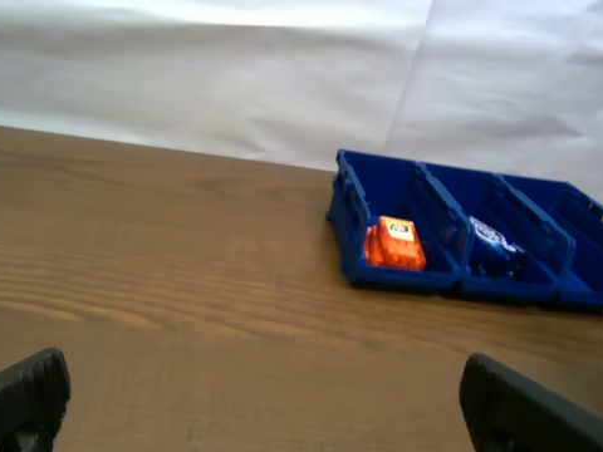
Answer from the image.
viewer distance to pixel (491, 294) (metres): 0.415
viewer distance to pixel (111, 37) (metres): 0.503
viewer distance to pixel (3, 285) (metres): 0.303
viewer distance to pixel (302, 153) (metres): 0.610
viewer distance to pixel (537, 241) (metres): 0.434
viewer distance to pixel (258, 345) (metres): 0.314
